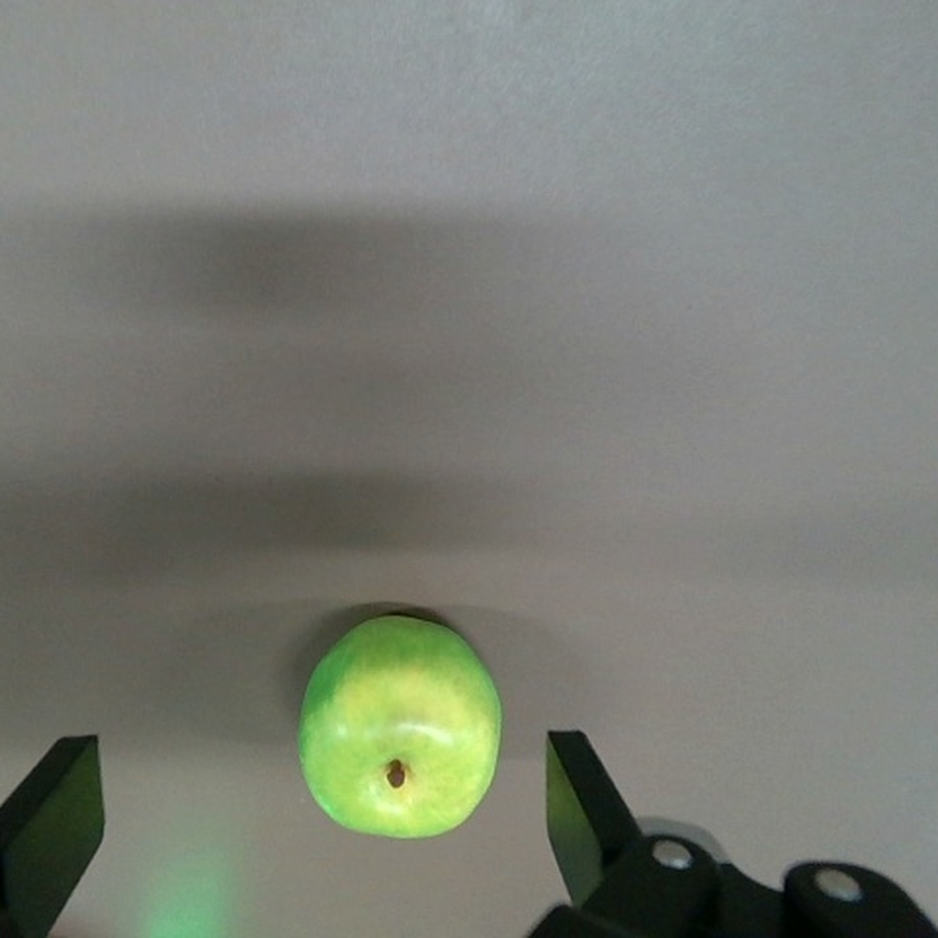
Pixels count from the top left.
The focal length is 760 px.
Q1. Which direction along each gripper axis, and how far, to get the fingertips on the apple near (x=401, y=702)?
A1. Right by 0.9 inches, then down by 1.4 inches, then forward by 4.2 inches

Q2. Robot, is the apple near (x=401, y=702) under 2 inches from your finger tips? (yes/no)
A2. No

